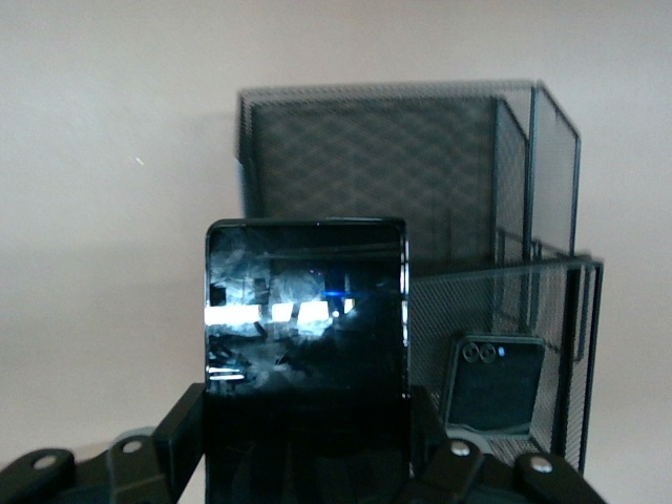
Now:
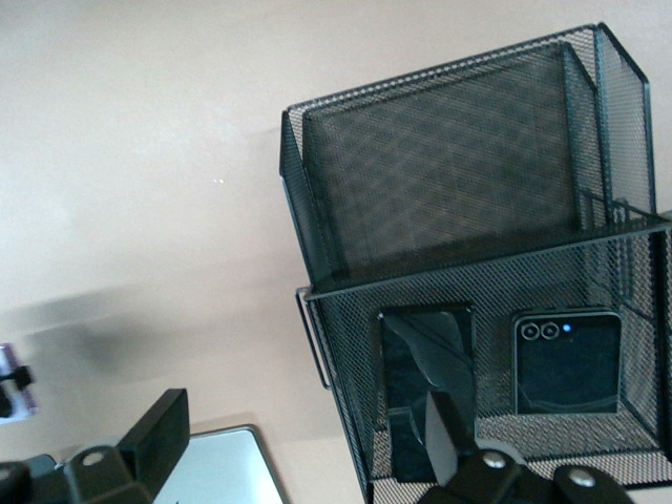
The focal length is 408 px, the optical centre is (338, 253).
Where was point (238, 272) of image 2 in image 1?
[143, 271]
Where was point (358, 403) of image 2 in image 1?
hidden
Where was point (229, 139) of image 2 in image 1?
[159, 116]
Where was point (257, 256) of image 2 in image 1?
[170, 255]
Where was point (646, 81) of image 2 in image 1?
[579, 140]
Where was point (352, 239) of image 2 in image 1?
hidden
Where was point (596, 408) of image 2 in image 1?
[513, 433]
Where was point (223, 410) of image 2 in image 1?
[91, 438]
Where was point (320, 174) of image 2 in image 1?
[259, 175]
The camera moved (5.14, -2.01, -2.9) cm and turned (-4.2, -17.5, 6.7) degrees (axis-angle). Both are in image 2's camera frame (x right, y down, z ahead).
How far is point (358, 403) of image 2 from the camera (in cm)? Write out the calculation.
Match in image 1: hidden, so can't triangulate
Depth ≈ 34.9 cm
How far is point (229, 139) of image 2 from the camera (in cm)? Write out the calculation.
Match in image 1: (159, 116)
Lens distortion: small
Without the rotation = (159, 116) rotated by (4.2, 17.5, -6.7) degrees = (276, 109)
Disparity in x = 276 - 229 = 47 px
Pixels from centre = 276 - 338 = -62 px
Depth = (focal length · move right - pixels from centre · move ahead) / disparity = (408 · 5.14 - (-62) · (-2.9)) / 47 = (2097.12 - 179.8) / 47 = 1917.32 / 47 = 40.8 cm
